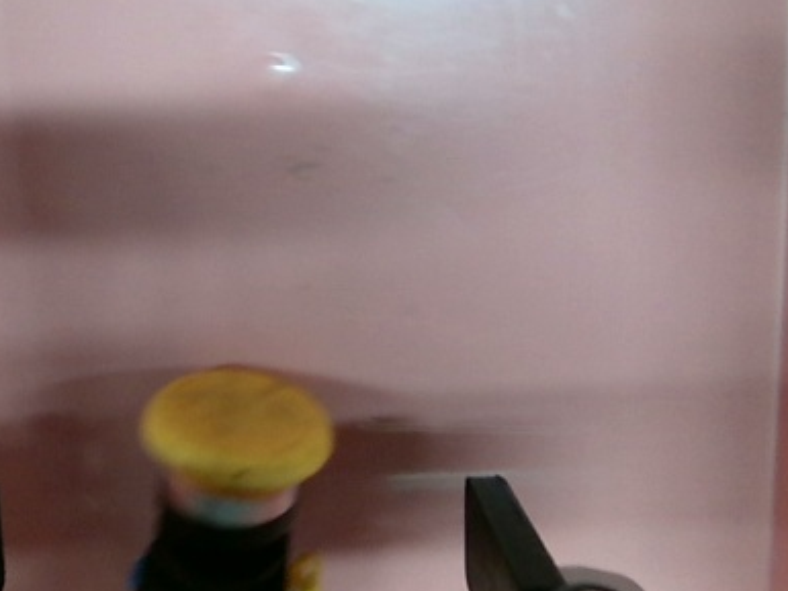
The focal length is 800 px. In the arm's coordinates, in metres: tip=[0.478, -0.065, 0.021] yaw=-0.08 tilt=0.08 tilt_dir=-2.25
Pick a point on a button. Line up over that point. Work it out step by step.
Button: pixel (234, 520)
Going straight down, the gripper lands at: (234, 504)
Error right in the picture ≈ 0.001 m
Error up in the picture ≈ -0.001 m
Picture right, in the arm's axes = (cos(yaw), sin(yaw)) = (cos(-0.08), sin(-0.08)) = (0.997, -0.080)
Picture up, in the arm's axes = (-sin(yaw), cos(yaw)) = (0.080, 0.997)
Move = error right * picture right + error up * picture up = 0.001 * (0.997, -0.080) + (-0.001) * (0.080, 0.997) = (0.001, -0.001) m
Target = tip + move = (0.478, -0.065) + (0.001, -0.001) = (0.479, -0.066) m
Length of the move = sqrt(0.001^2 + (-0.001)^2) = 0.001 m
Lined up to begin with (within 0.02 m)? 0.001 < 0.02, so yes
